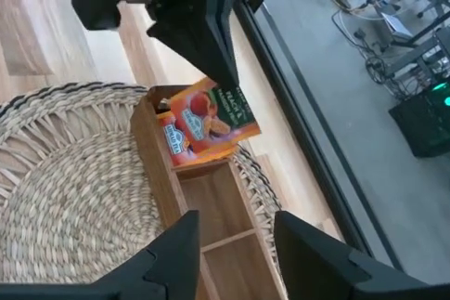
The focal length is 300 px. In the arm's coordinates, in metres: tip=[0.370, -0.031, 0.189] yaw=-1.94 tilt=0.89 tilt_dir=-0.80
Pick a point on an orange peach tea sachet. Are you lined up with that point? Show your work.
Orange peach tea sachet: at (214, 120)
Spot straight below the gripper: (117, 271)
Offset right in the picture ≈ 0.055 m
Offset up in the picture ≈ 0.130 m
Picture right, in the arm's axes = (cos(yaw), sin(yaw)) = (cos(-1.94), sin(-1.94)) = (-0.361, -0.933)
Picture up, in the arm's axes = (-sin(yaw), cos(yaw)) = (0.933, -0.361)
Move = offset right × picture right + offset up × picture up = 0.055 × (-0.361, -0.933) + 0.130 × (0.933, -0.361) = (0.101, -0.098) m
New position = tip + move = (0.370, -0.031) + (0.101, -0.098) = (0.471, -0.129) m
Length of the move = √(0.101² + (-0.098)²) = 0.141 m
Lined up (within 0.02 m)? 0.141 ≥ 0.02, so no
